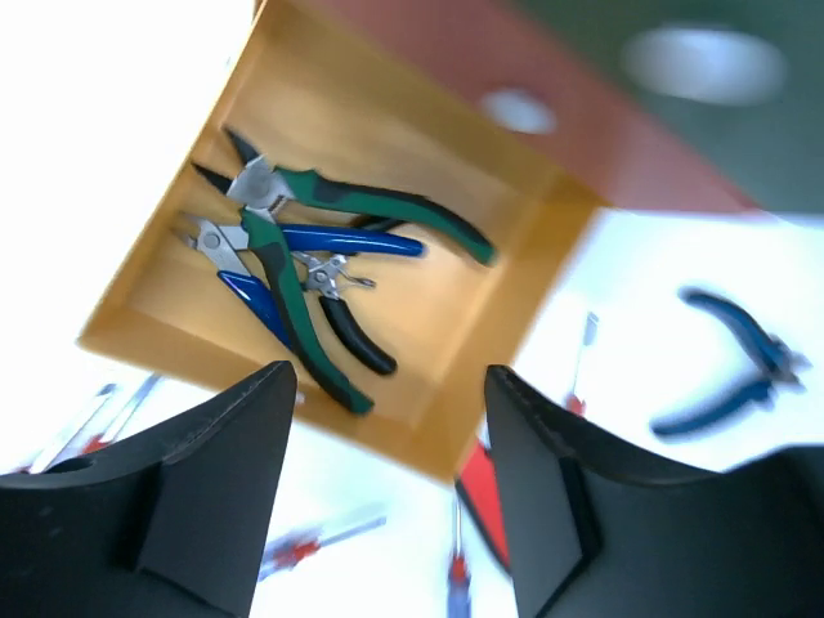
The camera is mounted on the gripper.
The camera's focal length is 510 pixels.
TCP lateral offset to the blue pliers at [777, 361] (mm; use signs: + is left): -313
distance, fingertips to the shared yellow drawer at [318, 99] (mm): 184
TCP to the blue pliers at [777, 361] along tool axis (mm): 155
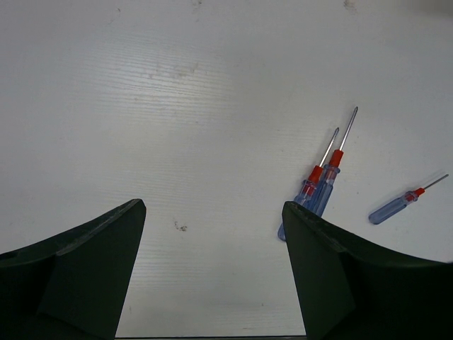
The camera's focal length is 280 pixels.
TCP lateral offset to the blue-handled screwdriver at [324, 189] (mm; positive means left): -131
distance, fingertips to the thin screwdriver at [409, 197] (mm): 332
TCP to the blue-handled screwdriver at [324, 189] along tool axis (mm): 123
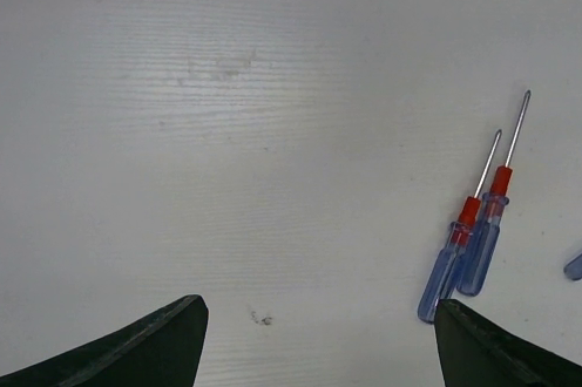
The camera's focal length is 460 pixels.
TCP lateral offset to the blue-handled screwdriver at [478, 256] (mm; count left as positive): -114
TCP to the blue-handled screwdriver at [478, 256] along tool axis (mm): 142
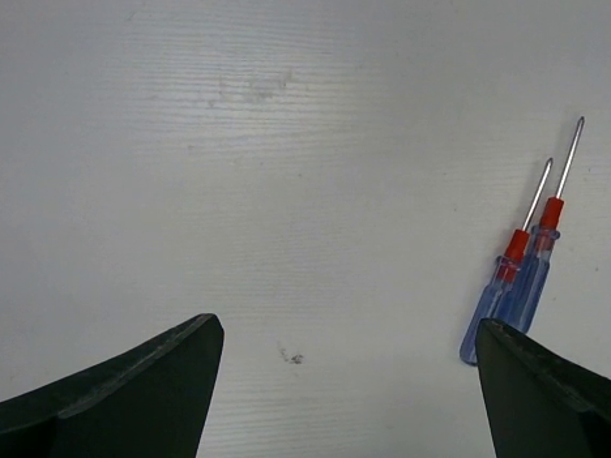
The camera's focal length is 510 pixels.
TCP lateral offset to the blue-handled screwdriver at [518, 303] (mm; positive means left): -114
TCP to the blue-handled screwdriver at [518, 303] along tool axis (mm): 132
